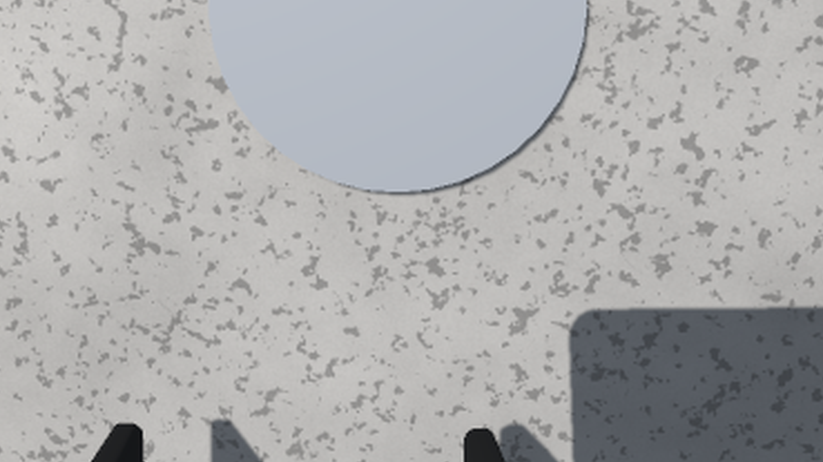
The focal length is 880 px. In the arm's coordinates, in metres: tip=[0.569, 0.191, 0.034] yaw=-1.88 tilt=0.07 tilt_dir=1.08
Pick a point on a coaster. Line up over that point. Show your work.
Coaster: pixel (398, 3)
Going straight down, the gripper lands at: (320, 373)
Gap right in the picture ≈ 0.018 m
Gap up in the picture ≈ 0.096 m
Picture right, in the arm's axes = (cos(yaw), sin(yaw)) = (cos(-1.88), sin(-1.88)) = (-0.304, -0.953)
Picture up, in the arm's axes = (-sin(yaw), cos(yaw)) = (0.953, -0.304)
Move = gap right × picture right + gap up × picture up = 0.018 × (-0.304, -0.953) + 0.096 × (0.953, -0.304) = (0.086, -0.046) m
New position = tip + move = (0.569, 0.191) + (0.086, -0.046) = (0.655, 0.145) m
Distance to move = √(0.086² + (-0.046)²) = 0.098 m
Already lined up (within 0.02 m)? 0.098 ≥ 0.02, so no
